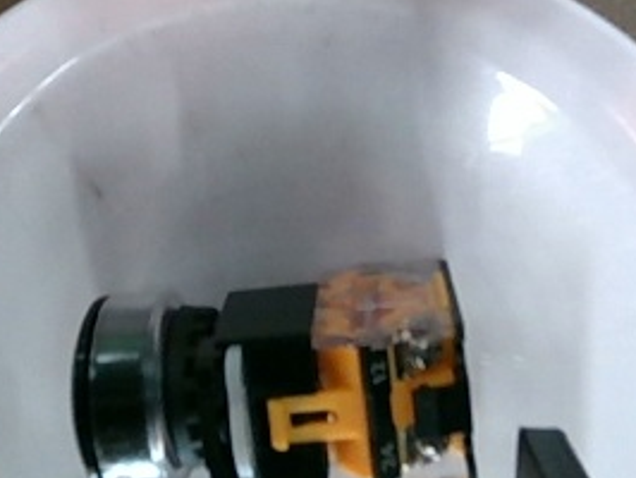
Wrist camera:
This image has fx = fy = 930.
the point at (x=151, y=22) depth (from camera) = 6.4 inches
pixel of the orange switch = (x=290, y=388)
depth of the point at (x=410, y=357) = 6.1 inches
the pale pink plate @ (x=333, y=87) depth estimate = 6.6 inches
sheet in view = no
